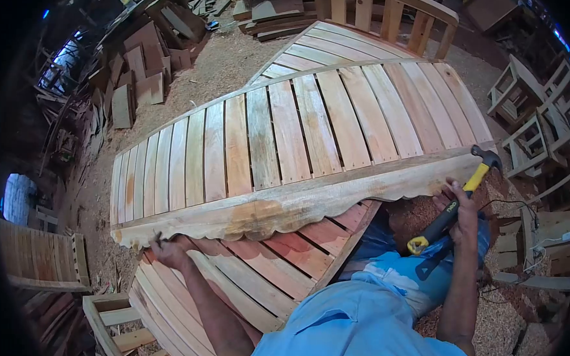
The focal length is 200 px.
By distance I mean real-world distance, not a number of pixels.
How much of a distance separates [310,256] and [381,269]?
206mm

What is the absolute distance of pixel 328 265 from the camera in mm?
461

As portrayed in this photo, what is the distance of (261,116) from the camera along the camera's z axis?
563 mm

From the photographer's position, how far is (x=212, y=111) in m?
0.62

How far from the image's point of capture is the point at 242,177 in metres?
0.53

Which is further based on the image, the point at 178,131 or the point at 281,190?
the point at 178,131

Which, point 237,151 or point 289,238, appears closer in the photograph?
point 289,238

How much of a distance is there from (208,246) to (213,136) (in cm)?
33.9

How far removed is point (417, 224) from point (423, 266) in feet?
1.50

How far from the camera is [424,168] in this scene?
16.47 inches

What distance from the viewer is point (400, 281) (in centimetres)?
40.3

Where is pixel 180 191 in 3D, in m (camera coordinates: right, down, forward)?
(-0.333, 0.041, 0.567)

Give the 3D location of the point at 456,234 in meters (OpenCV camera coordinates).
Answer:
(0.362, 0.116, 0.290)

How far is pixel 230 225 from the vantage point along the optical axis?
500 mm

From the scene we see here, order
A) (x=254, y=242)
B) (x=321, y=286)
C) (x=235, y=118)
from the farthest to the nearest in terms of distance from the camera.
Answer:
(x=235, y=118)
(x=254, y=242)
(x=321, y=286)

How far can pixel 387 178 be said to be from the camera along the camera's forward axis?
0.43 m

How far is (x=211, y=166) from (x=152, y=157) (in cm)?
31.9

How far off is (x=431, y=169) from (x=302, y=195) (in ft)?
1.14

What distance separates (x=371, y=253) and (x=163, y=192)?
27.40 inches

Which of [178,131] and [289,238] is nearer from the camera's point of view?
[289,238]

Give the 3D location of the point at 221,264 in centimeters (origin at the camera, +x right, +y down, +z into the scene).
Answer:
(-19.0, 25.3, 52.3)

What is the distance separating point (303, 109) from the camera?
536mm

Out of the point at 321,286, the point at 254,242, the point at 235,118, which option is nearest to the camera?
the point at 321,286
